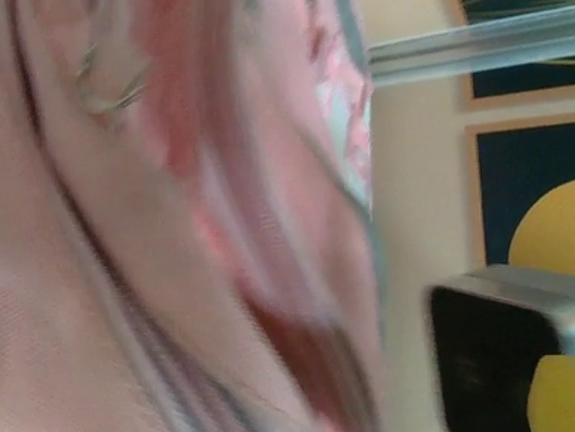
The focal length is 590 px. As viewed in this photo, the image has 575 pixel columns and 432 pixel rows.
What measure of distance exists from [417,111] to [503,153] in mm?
113

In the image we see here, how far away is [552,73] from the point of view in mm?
680

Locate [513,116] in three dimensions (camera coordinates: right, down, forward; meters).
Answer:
(0.260, -0.116, 0.693)

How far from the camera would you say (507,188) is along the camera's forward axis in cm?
68.8

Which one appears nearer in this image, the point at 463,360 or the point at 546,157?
the point at 463,360

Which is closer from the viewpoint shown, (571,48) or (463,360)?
(463,360)

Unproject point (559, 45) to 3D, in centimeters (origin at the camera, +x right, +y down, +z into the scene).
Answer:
(30.3, -19.1, 66.5)

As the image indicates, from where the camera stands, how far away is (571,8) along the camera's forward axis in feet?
2.11

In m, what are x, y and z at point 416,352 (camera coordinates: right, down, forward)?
(0.146, 0.155, 0.699)

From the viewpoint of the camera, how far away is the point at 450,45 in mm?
702

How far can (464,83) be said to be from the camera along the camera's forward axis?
0.72 metres

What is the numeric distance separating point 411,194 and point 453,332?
602mm

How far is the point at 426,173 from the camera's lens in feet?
2.38

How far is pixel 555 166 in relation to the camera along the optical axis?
0.67m

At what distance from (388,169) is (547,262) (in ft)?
0.68

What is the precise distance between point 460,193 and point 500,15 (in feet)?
0.68

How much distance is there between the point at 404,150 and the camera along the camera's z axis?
0.74 metres

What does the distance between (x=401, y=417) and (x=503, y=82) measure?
1.330 ft

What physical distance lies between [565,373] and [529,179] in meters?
0.64

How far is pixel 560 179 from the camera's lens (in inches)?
26.24
